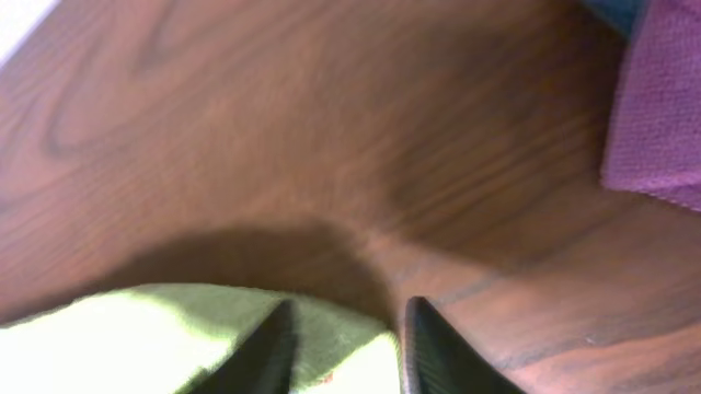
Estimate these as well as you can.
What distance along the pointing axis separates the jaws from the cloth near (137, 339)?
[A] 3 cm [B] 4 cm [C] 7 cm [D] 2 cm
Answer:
[C] 7 cm
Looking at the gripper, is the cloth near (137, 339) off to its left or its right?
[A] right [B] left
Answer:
[B] left
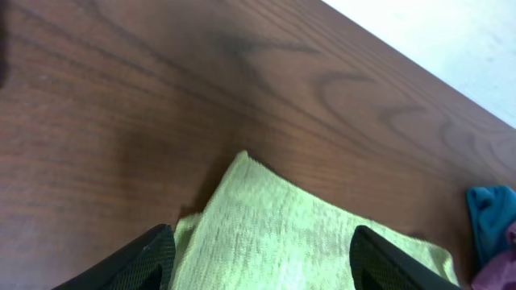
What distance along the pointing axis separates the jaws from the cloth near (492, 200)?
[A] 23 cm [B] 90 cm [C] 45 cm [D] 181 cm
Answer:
[A] 23 cm
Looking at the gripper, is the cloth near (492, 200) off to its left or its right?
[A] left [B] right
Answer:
[B] right
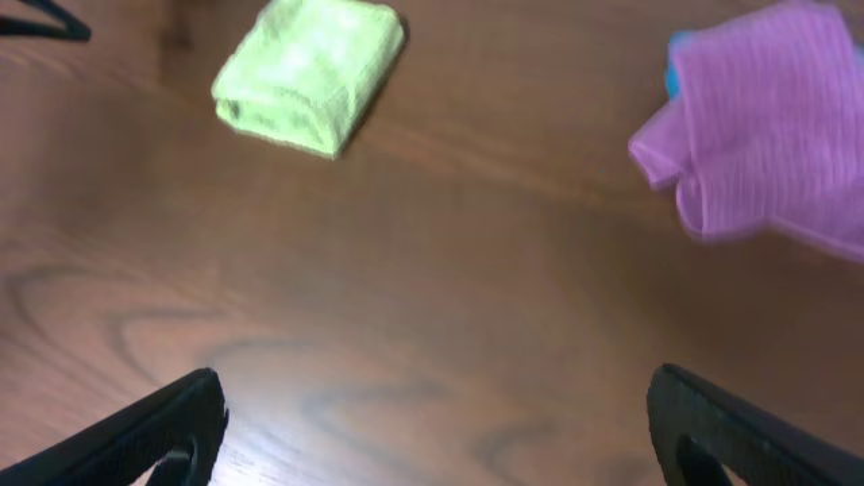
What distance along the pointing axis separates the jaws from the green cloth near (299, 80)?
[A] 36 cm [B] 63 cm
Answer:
[A] 36 cm
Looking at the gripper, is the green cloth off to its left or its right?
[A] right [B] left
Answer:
[B] left
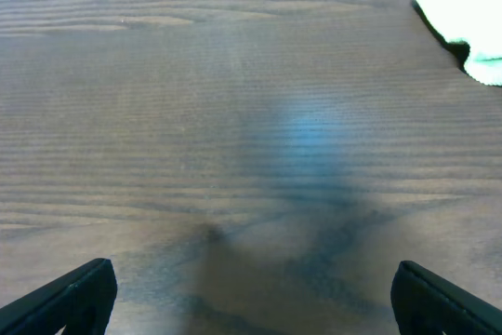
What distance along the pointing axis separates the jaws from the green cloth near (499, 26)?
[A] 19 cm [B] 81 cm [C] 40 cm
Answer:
[A] 19 cm
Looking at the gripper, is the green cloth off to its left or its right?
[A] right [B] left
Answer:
[A] right
